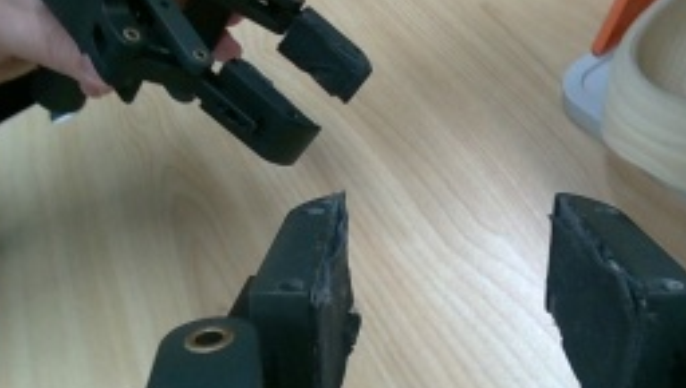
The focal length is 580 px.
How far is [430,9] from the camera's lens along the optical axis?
15.08 inches

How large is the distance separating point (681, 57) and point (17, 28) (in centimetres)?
26.9

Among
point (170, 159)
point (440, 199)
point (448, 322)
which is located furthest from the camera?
point (170, 159)

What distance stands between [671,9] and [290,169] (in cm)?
20.5

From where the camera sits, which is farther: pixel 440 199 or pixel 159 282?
pixel 159 282

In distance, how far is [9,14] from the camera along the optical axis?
243 millimetres

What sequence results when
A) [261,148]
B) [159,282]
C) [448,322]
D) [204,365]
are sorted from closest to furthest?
[204,365]
[261,148]
[448,322]
[159,282]

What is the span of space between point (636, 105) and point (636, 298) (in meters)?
0.17

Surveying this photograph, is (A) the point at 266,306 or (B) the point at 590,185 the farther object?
(B) the point at 590,185

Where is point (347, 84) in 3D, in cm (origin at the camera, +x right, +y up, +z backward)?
(0.3, 4.9, -26.4)

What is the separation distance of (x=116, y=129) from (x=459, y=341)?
0.28 m

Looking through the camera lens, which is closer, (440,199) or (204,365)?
(204,365)

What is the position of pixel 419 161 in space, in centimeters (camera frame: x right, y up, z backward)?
(4.1, 1.7, -30.6)

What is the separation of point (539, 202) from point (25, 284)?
288 mm

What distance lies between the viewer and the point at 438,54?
353 millimetres

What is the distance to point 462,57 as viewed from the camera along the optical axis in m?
0.34

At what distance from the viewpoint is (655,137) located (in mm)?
213

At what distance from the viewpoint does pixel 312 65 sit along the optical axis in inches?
10.46

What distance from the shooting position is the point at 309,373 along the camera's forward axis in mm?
74

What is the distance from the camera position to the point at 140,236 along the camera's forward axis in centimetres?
34.1

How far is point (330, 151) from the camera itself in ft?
1.09

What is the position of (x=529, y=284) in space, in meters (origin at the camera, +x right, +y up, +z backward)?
(0.081, -0.039, -0.244)

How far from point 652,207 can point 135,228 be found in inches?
10.81
